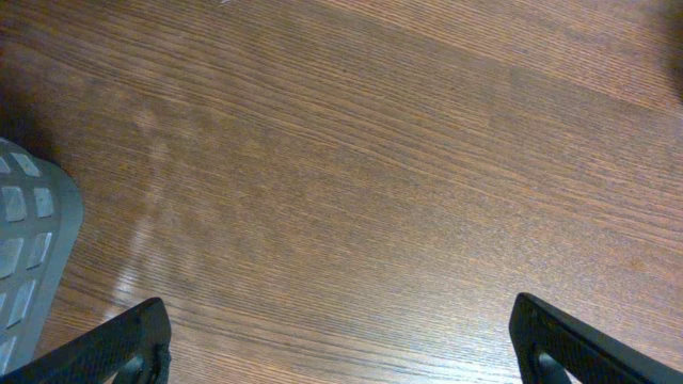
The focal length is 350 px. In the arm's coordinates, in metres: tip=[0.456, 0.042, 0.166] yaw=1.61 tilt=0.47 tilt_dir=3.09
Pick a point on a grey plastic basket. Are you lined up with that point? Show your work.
Grey plastic basket: at (41, 206)
Where the gripper would land: (330, 239)
Gap right in the image ≈ -0.171 m
Gap up in the image ≈ 0.025 m
Image right, in the arm's axes = (cos(yaw), sin(yaw)) = (cos(1.61), sin(1.61)) = (-0.039, 0.999)
Image up, in the arm's axes = (-sin(yaw), cos(yaw)) = (-0.999, -0.039)
Move = gap right × image right + gap up × image up = -0.171 × (-0.039, 0.999) + 0.025 × (-0.999, -0.039) = (-0.018, -0.172) m
Goal = tip + move = (0.456, 0.042) + (-0.018, -0.172) = (0.438, -0.130) m
Distance to move = √((-0.018)² + (-0.172)²) = 0.173 m
Lined up (within 0.02 m)? 0.173 ≥ 0.02, so no
